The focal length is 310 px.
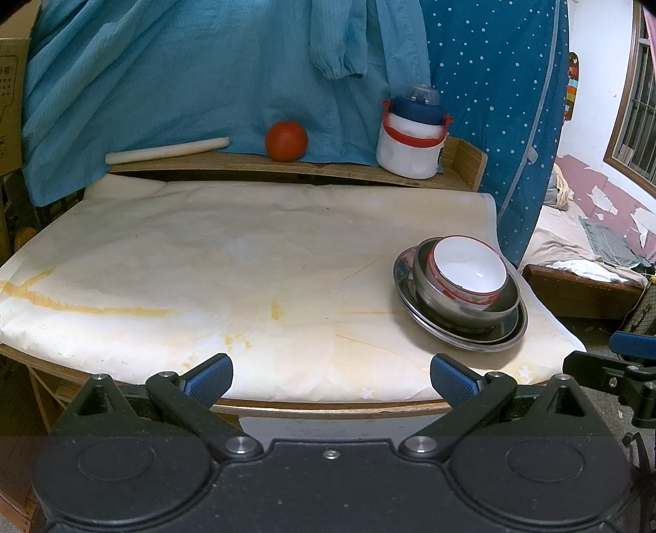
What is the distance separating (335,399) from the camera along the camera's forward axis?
0.722 ft

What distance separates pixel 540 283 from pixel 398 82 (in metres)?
1.025

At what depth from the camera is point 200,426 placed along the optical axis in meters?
0.063

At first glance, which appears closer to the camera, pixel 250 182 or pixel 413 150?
pixel 413 150

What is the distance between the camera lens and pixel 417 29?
349mm

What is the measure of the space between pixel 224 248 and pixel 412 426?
0.941 ft

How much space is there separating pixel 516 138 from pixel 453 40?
8.69 inches

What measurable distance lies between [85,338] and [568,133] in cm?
331.7

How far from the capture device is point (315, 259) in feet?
1.192

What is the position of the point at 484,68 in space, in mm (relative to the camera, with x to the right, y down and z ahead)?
(276, -386, 394)

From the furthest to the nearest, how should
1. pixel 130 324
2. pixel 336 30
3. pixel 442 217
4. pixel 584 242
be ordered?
1. pixel 584 242
2. pixel 442 217
3. pixel 336 30
4. pixel 130 324

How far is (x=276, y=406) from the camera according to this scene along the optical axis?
0.213m

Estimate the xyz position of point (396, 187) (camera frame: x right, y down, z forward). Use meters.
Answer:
(0.107, -0.155, 0.468)

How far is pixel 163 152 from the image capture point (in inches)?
16.50

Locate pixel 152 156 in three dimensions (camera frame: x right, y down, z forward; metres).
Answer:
(-0.297, -0.212, 0.416)

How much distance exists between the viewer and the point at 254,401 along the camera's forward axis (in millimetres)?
215

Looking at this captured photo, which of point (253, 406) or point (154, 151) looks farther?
point (154, 151)

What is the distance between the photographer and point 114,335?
0.228 m

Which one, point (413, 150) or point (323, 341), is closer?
point (323, 341)

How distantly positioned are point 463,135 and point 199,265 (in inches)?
20.32

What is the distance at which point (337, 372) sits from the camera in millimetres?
234

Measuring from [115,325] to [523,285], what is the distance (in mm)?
500

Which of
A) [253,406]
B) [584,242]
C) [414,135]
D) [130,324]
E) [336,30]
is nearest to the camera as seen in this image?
[253,406]
